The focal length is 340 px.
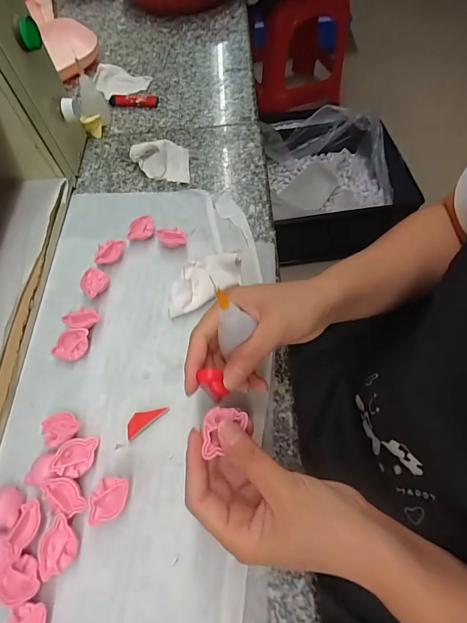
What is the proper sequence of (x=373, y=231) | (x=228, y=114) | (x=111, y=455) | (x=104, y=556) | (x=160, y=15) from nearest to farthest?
(x=104, y=556) → (x=111, y=455) → (x=228, y=114) → (x=160, y=15) → (x=373, y=231)

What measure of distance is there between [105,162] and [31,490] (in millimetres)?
391

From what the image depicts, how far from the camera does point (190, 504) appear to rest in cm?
20.3

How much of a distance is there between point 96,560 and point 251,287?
226 mm

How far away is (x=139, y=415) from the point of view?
0.936 ft

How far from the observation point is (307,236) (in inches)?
43.84

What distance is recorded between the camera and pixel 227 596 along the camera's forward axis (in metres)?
0.236

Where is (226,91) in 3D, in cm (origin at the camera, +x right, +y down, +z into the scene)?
(-1.2, -34.3, 51.2)

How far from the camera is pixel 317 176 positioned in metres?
1.283

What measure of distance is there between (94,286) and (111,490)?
0.191m

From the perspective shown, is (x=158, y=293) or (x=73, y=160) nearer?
(x=158, y=293)

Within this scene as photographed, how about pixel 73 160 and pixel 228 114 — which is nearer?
pixel 73 160

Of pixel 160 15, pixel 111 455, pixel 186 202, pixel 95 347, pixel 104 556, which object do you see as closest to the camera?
pixel 104 556

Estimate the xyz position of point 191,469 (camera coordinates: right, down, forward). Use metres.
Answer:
(-0.027, 0.096, 0.210)

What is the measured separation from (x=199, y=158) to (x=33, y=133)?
7.75 inches

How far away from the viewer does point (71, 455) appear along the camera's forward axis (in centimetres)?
26.6

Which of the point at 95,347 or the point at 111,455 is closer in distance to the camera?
the point at 111,455

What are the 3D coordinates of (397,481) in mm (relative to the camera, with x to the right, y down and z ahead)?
(132, 138, 293)

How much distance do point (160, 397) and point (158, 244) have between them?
16.6 cm

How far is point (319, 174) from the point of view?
50.61 inches

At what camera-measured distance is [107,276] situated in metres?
0.344

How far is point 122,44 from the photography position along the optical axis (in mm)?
591

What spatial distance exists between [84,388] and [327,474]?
0.752 ft
